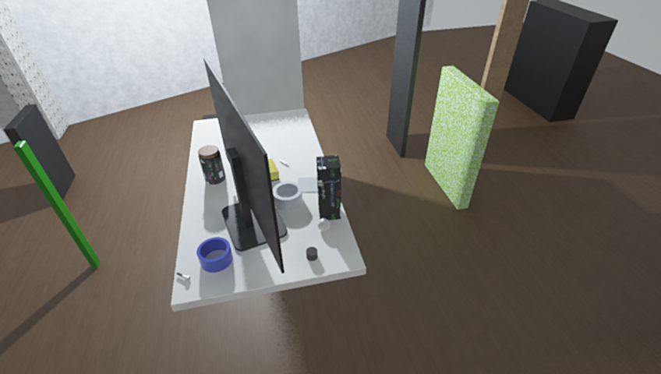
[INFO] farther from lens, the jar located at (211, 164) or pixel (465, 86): pixel (465, 86)
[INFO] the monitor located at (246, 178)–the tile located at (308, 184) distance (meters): 0.36
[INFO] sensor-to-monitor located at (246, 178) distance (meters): 1.04
